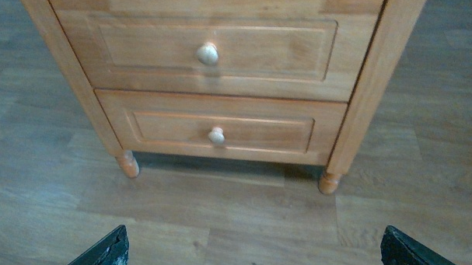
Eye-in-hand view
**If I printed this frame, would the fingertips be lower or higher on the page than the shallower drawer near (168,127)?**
Lower.

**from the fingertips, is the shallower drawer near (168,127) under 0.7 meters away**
Yes.

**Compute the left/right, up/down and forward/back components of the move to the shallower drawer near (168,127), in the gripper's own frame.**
Left 0.101 meters; down 0.135 meters; forward 0.399 meters.

